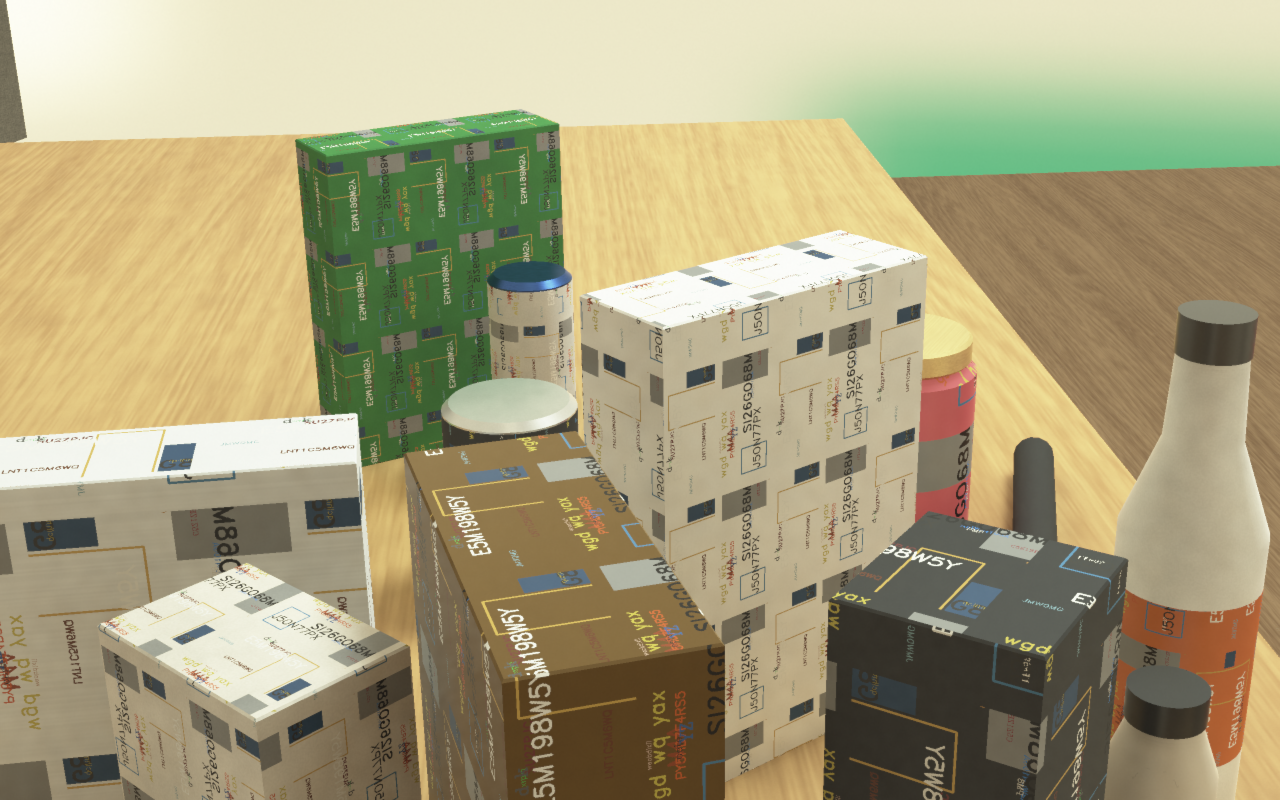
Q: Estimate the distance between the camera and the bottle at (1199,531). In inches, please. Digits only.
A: 26
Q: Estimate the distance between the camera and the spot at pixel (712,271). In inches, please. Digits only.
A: 29
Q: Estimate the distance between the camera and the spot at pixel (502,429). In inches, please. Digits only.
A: 35
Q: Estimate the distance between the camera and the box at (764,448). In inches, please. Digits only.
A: 28
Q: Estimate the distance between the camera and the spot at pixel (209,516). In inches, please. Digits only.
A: 27
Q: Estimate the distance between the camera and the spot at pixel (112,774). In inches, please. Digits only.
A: 28
